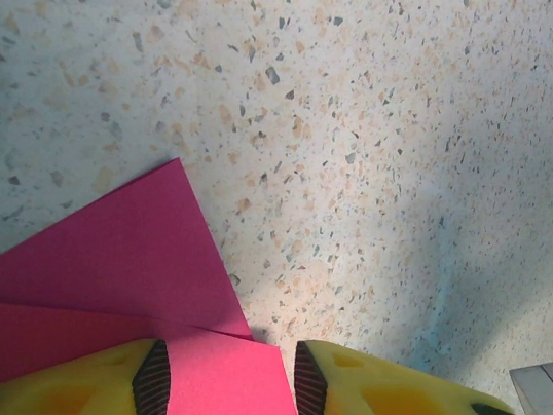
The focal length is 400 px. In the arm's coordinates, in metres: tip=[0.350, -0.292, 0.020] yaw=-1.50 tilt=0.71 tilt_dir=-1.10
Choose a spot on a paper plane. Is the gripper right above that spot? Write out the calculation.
Paper plane: at (100, 272)
Where the gripper would land: (208, 342)
Gap right in the image ≈ -0.026 m
Gap up in the image ≈ 0.024 m
Image right, in the arm's axes = (cos(yaw), sin(yaw)) = (cos(-1.50), sin(-1.50)) = (0.071, -0.997)
Image up, in the arm's axes = (-sin(yaw), cos(yaw)) = (0.997, 0.071)
Move = gap right · image right + gap up · image up = -0.026 · (0.071, -0.997) + 0.024 · (0.997, 0.071) = (0.022, 0.028) m
Target = tip + move = (0.350, -0.292) + (0.022, 0.028) = (0.372, -0.264) m
Distance to move = √(0.022² + 0.028²) = 0.036 m
Lined up (within 0.02 m)? 0.036 ≥ 0.02, so no
